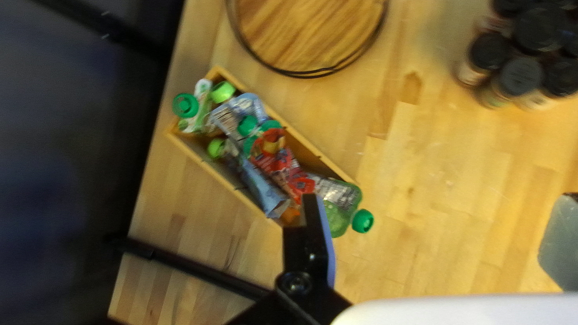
Estimate the distance from the camera to pixel 252,300. In inches, please.
=> The camera is 25.3 inches from pixel 252,300.
Which is at less depth: pixel 214,122 or pixel 99,166?
=> I'd say pixel 214,122.
Tell me the distance between the camera and pixel 383,96. In inches, please.
=> It's about 24.7 inches away.
Taking 50 inches as the threshold, is pixel 464,220 beyond it from the camera?
=> no
depth of pixel 356,130
In inches, please.
=> Close to 24.9 inches.
